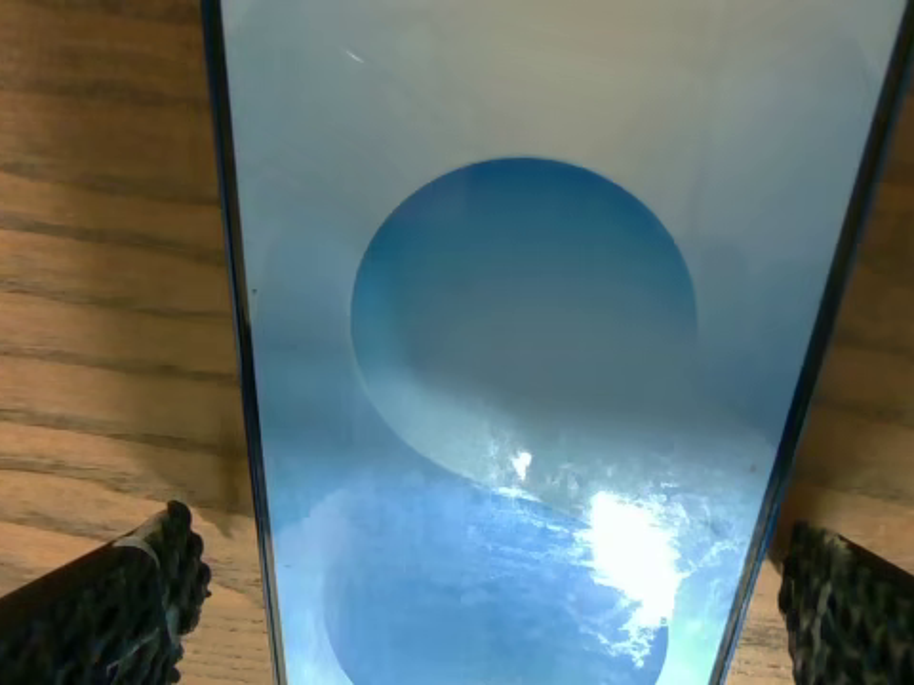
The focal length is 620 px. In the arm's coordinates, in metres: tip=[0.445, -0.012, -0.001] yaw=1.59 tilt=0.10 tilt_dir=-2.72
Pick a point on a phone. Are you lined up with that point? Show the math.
Phone: pixel (549, 183)
Spot straight below the gripper: (490, 558)
Offset right in the image ≈ 0.007 m
Offset up in the image ≈ 0.058 m
Image right, in the arm's axes = (cos(yaw), sin(yaw)) = (cos(1.59), sin(1.59)) = (-0.019, 1.000)
Image up, in the arm's axes = (-sin(yaw), cos(yaw)) = (-1.000, -0.019)
Move = offset right × image right + offset up × image up = 0.007 × (-0.019, 1.000) + 0.058 × (-1.000, -0.019) = (-0.058, 0.006) m
Target = tip + move = (0.445, -0.012) + (-0.058, 0.006) = (0.387, -0.006) m
Distance to move = √((-0.058)² + 0.006²) = 0.058 m
Lined up (within 0.02 m)? 0.058 ≥ 0.02, so no
